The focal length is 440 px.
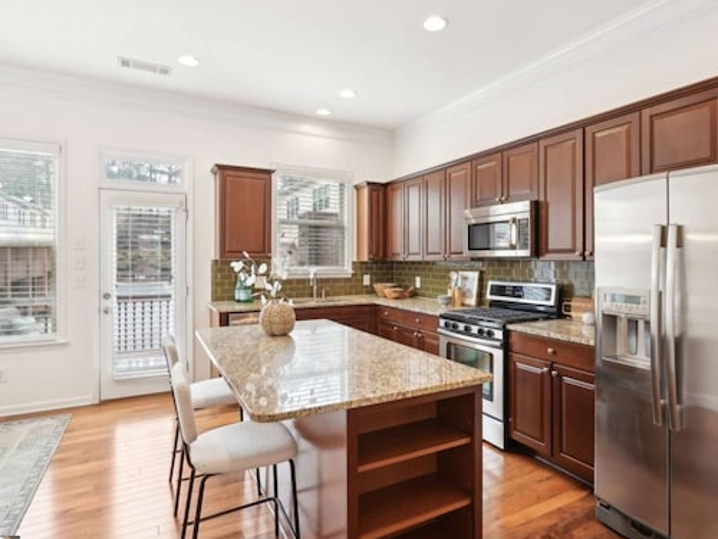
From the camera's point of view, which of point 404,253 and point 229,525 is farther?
point 404,253

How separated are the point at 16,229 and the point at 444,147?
422 centimetres

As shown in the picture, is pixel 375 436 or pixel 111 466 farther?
pixel 111 466

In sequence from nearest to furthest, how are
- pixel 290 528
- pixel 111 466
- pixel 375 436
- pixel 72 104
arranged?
pixel 375 436, pixel 290 528, pixel 111 466, pixel 72 104

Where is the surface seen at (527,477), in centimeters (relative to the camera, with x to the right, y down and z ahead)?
(108, 133, 281)

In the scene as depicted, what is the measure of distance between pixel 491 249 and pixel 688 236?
1.87m

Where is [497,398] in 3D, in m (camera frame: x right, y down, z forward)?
(1.01, 0.93, 3.18)

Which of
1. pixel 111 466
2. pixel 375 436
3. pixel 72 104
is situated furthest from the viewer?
pixel 72 104

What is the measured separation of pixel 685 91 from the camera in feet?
7.55

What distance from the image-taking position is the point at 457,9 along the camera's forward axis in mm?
2873

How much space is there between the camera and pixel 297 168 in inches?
207

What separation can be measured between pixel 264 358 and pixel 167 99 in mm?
3562

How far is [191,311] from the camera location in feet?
15.7

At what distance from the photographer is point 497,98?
163 inches

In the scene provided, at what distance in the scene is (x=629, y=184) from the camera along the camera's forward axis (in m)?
2.13

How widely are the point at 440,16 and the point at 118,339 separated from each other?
4118 mm

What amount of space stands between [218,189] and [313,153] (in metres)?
1.26

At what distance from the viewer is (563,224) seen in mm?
3073

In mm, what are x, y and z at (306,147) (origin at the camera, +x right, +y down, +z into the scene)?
(-613, -1453, 5297)

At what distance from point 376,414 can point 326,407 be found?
12.5 inches

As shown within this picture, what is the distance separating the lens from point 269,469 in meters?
2.63

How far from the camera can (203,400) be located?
106 inches

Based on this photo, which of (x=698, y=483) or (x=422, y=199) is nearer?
(x=698, y=483)
